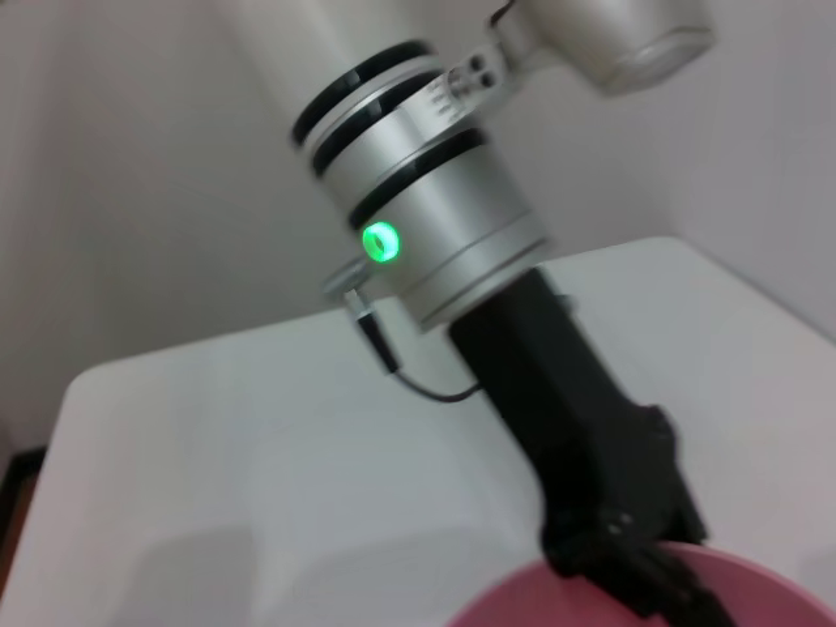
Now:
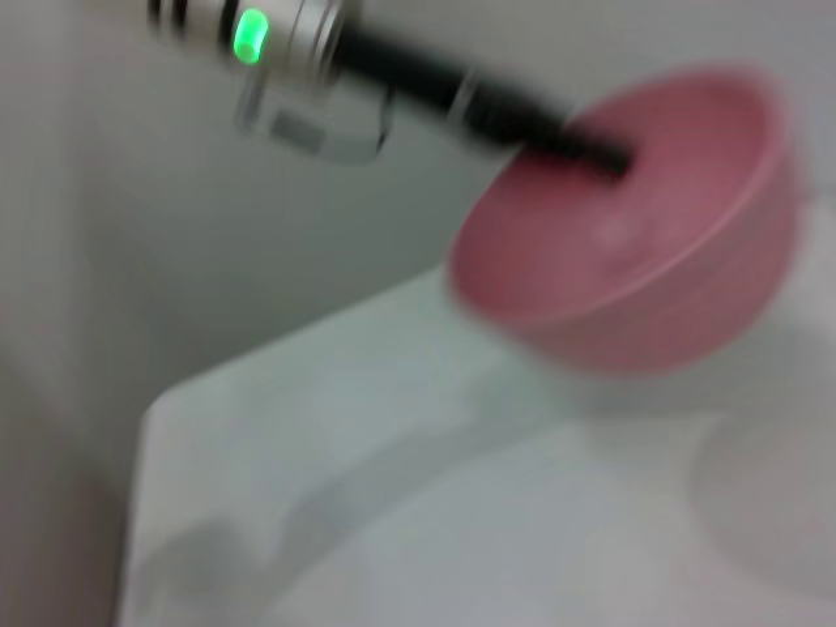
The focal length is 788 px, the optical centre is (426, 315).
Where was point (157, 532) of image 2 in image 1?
[87, 516]
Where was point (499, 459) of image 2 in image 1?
[459, 527]
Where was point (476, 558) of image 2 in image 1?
out of view
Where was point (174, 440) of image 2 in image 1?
[121, 411]
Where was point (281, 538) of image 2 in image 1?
[218, 560]
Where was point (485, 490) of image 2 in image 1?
[439, 560]
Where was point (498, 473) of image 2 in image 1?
[456, 543]
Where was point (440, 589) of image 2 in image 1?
out of view
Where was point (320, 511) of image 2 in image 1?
[264, 538]
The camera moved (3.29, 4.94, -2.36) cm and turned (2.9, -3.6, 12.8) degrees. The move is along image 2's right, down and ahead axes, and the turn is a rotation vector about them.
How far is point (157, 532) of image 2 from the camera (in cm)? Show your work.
Match in image 1: (87, 516)
Lens distortion: small
With the camera's turn undone = (87, 516) rotated by (-2.9, 3.6, -12.8) degrees = (195, 618)
Parallax in y = 618 - 532 = 86 px
Pixels from centre = 618 - 315 = 303 px
Depth = (focal length * move down - pixels from centre * move ahead) / parallax = (788 * 4.94 - 303 * (-2.36)) / 86 = (3892.72 - (-715.08)) / 86 = 4607.8 / 86 = 53.6 cm
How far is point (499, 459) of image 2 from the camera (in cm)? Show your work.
Match in image 1: (459, 527)
Lens distortion: small
With the camera's turn undone = (459, 527) rotated by (-2.9, 3.6, -12.8) degrees = (561, 553)
Parallax in y = 553 - 459 = 94 px
Pixels from centre = 553 - 315 = 238 px
Depth = (focal length * move down - pixels from centre * move ahead) / parallax = (788 * 4.94 - 238 * (-2.36)) / 94 = (3892.72 - (-561.68)) / 94 = 4454.4 / 94 = 47.4 cm
